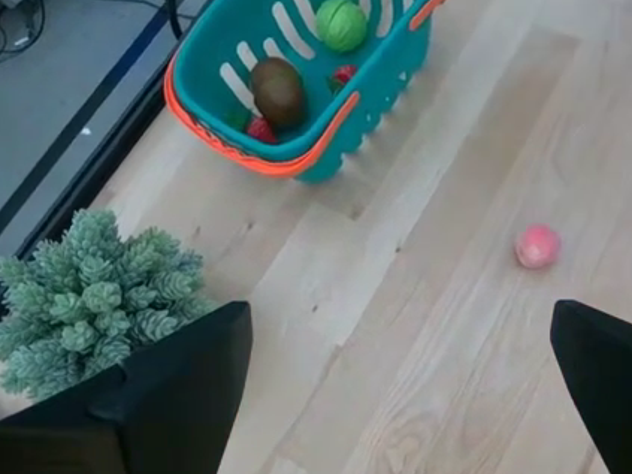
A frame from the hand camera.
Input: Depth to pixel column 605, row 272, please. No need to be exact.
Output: 0.35 meters
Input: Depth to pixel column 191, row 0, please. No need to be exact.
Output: 1.62 meters
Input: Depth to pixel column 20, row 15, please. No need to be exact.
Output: 2.00 meters
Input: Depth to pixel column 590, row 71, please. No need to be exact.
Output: 0.41 meters
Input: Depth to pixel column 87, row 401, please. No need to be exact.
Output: 0.07 meters
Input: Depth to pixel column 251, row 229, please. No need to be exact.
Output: 0.45 meters
